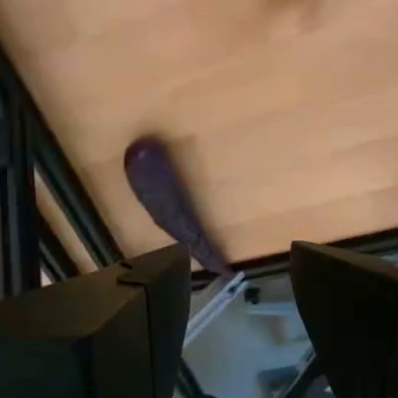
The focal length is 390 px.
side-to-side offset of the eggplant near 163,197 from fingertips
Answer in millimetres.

42 left

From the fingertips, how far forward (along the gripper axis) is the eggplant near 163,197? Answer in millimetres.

203

